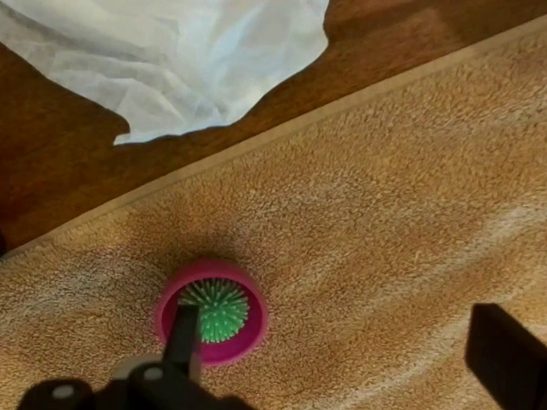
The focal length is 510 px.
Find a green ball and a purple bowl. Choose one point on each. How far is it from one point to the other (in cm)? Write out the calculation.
Green ball: at (217, 295), depth ≈ 26.7 cm
Purple bowl: at (220, 353), depth ≈ 28.0 cm
Difference across the image ≈ 3.3 cm
Depth difference = 28.0 - 26.7 = 1.3 cm
Total distance = sqrt(difference across the image^2 + depth difference^2) = sqrt(3.3^2 + 1.3^2) = 3.5 cm
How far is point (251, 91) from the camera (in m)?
0.22
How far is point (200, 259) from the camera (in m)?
0.29
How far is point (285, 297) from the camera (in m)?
0.31
